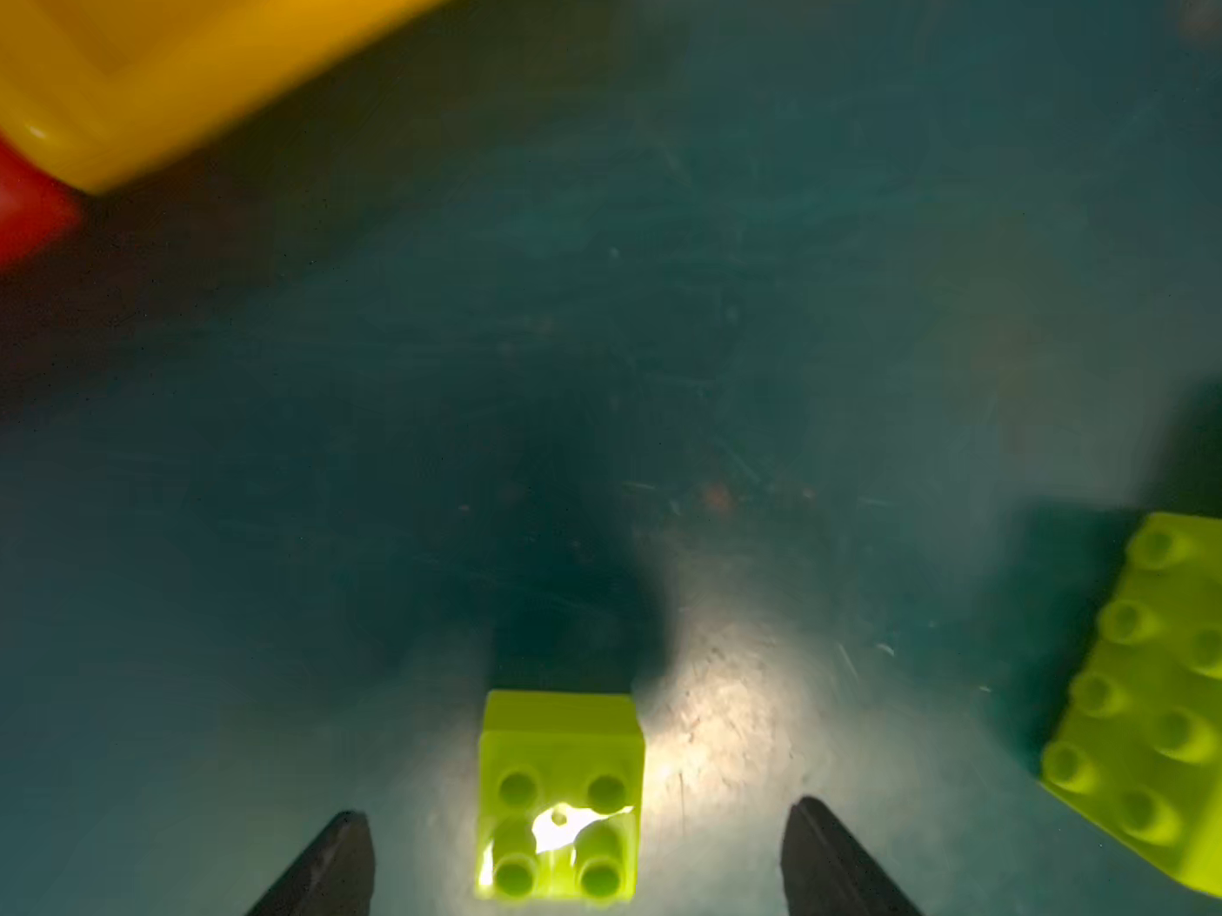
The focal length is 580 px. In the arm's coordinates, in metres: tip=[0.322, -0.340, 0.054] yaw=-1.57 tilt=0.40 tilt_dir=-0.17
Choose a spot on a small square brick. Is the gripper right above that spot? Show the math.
Small square brick: at (560, 736)
Spot straight below the gripper: (571, 765)
Offset right in the picture ≈ -0.002 m
Offset up in the picture ≈ 0.005 m
Picture right, in the arm's axes = (cos(yaw), sin(yaw)) = (cos(-1.57), sin(-1.57)) = (0.001, -1.000)
Picture up, in the arm's axes = (-sin(yaw), cos(yaw)) = (1.000, 0.001)
Move = offset right · picture right + offset up · picture up = -0.002 · (0.001, -1.000) + 0.005 · (1.000, 0.001) = (0.005, 0.002) m
Goal = tip + move = (0.322, -0.340) + (0.005, 0.002) = (0.327, -0.338) m
Length of the move = √(0.005² + 0.002²) = 0.005 m
Lined up (within 0.02 m)? 0.005 < 0.02, so yes
